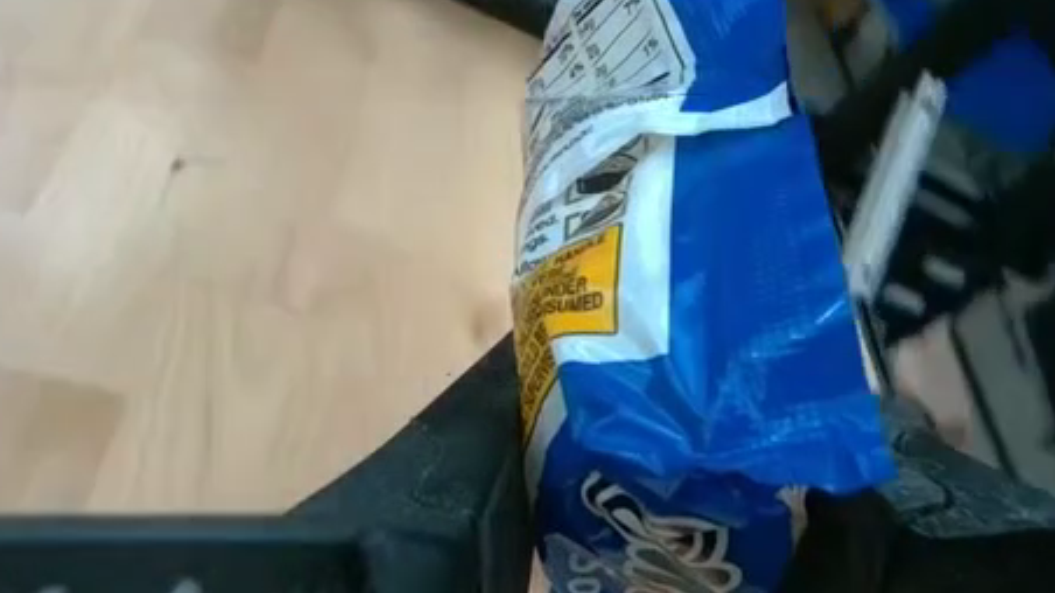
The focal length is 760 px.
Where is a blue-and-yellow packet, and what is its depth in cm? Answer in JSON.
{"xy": [692, 285], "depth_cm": 7.2}
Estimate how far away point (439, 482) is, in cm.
6.4
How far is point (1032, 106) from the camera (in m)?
2.33
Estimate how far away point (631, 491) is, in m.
0.07
